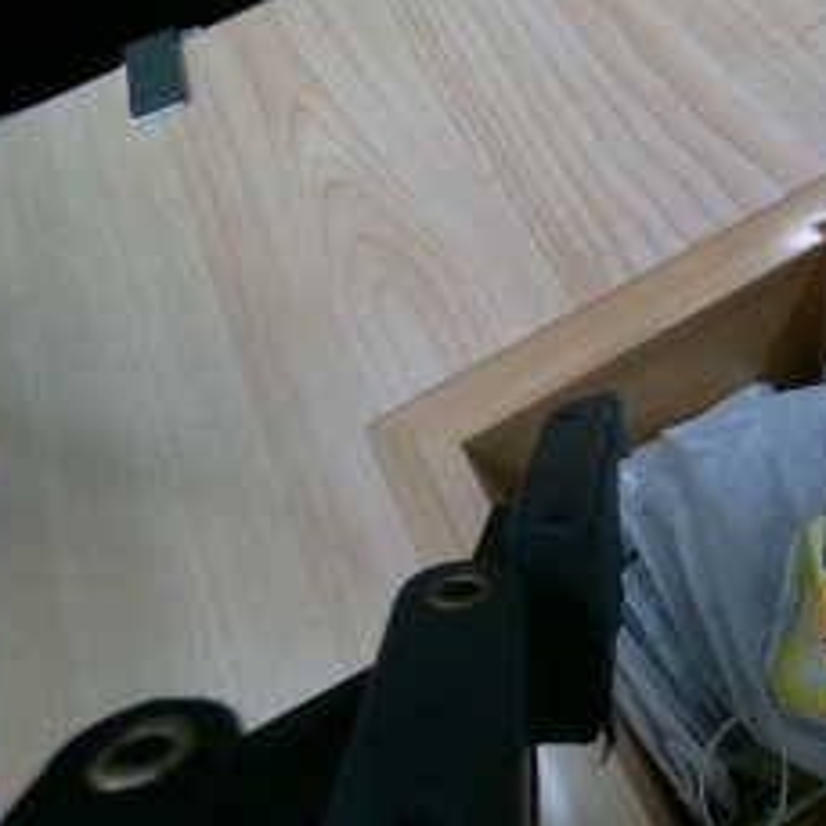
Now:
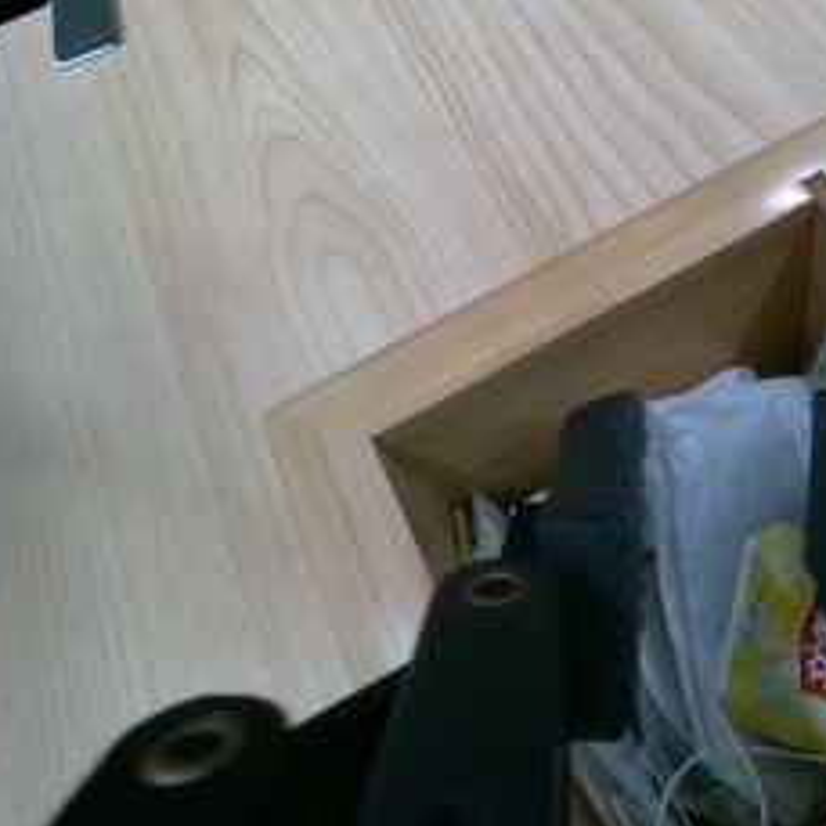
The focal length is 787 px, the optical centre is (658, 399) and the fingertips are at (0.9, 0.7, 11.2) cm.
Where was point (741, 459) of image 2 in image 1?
[766, 462]
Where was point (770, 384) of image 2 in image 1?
[789, 394]
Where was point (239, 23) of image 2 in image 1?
[295, 81]
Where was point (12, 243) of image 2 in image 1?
[96, 284]
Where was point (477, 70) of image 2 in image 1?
[514, 120]
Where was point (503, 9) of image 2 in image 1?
[536, 64]
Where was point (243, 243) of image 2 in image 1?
[305, 280]
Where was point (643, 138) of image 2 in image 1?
[668, 181]
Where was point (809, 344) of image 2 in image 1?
[821, 363]
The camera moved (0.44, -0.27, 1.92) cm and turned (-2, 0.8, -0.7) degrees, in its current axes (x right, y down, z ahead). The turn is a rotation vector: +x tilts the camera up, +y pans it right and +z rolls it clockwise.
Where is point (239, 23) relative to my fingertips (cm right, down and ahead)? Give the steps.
Match in image 1: (295, 81)
Lens distortion: small
Corrected for the turn = (295, 81) rotated by (2, -0.8, 0.7) degrees = (280, 42)
Parallax in x = 280 - 239 = 41 px
Pixels from centre = 280 - 658 = -378 px
Depth = (focal length × move right - pixels from centre × move ahead) / parallax = (787 × 0.44 - (-378) × 1.92) / 41 = (346.28 - (-725.76)) / 41 = 1072.04 / 41 = 26.1 cm
Right of the camera ≈ -14.1 cm
Down from the camera ≈ -12.6 cm
From the fingertips = (right, down, depth) - fingertips = (-14.1, -12.6, 26.1) - (0.9, 0.7, 11.2) = (-15.0, -13.3, 14.9) cm
If I closed now, would that point be between the fingertips? no
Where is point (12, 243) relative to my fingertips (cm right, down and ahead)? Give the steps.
Match in image 1: (96, 284)
Lens distortion: small
Corrected for the turn = (96, 284) rotated by (2, -0.8, 0.7) degrees = (77, 247)
Parallax in x = 77 - 12 = 65 px
Pixels from centre = 77 - 658 = -581 px
Depth = (focal length × move right - pixels from centre × move ahead) / parallax = (787 × 0.44 - (-581) × 1.92) / 65 = (346.28 - (-1115.52)) / 65 = 1461.8 / 65 = 22.5 cm
Right of the camera ≈ -18.7 cm
Down from the camera ≈ -4.5 cm
From the fingertips = (right, down, depth) - fingertips = (-18.7, -4.5, 22.5) - (0.9, 0.7, 11.2) = (-19.6, -5.2, 11.3) cm
If I closed now, would that point be between the fingertips? no
